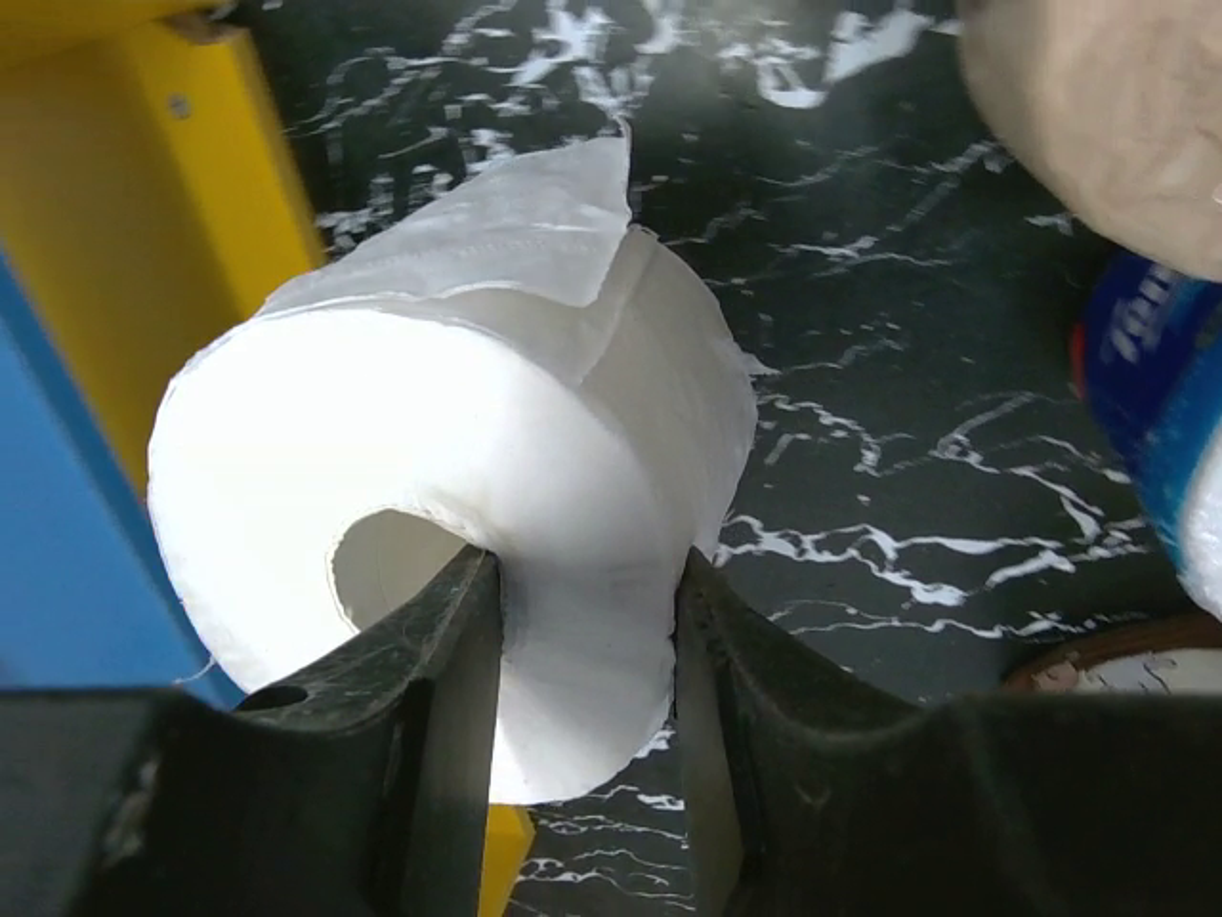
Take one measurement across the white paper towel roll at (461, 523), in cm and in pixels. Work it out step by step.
Physical size ≈ 14.4 cm
Edge pixels: (219, 660), (743, 365)
Size in pixels = √((743 - 219)² + (660 - 365)²) = 601 px
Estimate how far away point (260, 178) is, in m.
0.309
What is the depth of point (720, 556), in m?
0.348
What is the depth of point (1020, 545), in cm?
30.1
